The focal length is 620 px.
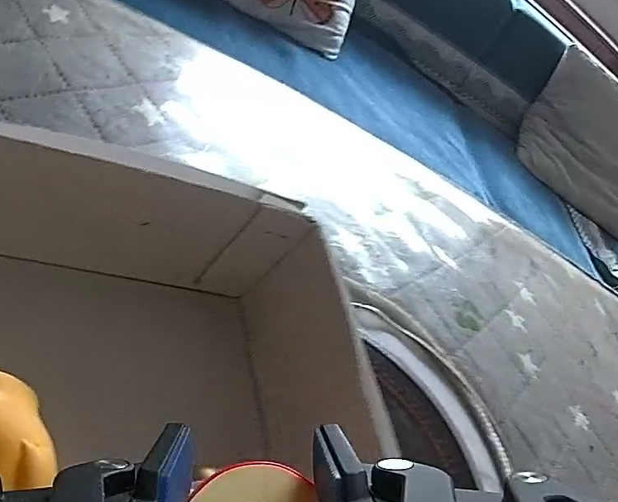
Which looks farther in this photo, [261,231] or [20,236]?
[261,231]

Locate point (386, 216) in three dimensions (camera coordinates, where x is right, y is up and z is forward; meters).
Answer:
(0.057, 0.026, 0.453)

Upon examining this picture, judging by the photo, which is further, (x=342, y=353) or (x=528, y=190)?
(x=528, y=190)

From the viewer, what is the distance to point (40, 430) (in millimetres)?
164

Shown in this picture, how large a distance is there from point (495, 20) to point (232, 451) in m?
1.723

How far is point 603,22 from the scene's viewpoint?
2312 mm

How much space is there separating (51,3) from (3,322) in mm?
267

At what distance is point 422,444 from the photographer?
33.1cm

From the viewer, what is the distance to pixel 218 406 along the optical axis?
258mm

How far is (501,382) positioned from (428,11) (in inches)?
58.10

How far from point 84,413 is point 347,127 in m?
0.349

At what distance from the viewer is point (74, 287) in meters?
0.250

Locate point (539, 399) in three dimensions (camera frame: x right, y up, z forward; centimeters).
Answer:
(17.4, -10.8, 42.8)

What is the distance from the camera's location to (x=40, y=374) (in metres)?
0.217

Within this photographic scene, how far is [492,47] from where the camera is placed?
1.721 metres

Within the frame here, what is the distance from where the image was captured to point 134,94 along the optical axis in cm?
36.8

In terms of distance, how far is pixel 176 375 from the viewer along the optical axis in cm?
25.4

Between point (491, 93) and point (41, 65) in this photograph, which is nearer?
point (41, 65)

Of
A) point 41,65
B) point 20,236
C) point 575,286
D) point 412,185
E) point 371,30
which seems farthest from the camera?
point 371,30

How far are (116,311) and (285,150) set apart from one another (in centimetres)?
20.7

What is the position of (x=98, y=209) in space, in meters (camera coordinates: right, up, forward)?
(-0.082, 0.017, 0.232)

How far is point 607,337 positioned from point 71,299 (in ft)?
1.744

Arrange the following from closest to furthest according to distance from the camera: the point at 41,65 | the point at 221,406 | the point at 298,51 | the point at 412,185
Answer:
the point at 221,406 < the point at 41,65 < the point at 412,185 < the point at 298,51
